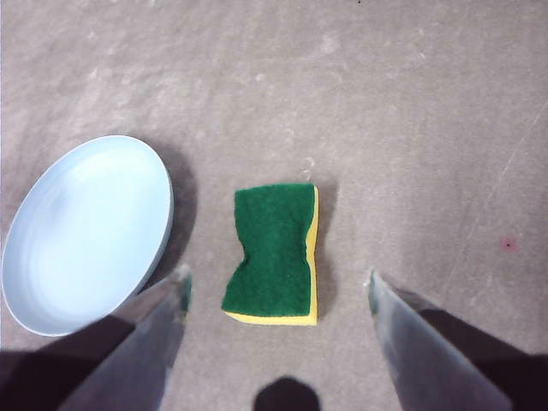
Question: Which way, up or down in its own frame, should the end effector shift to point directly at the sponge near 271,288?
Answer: Shift down.

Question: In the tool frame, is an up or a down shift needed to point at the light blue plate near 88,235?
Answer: The gripper should go down.

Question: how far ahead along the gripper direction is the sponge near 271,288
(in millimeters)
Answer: That'd be 111 millimeters.

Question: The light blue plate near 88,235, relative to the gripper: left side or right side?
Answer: left

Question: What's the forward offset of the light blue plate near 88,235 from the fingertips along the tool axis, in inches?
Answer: Still 9.5 inches.

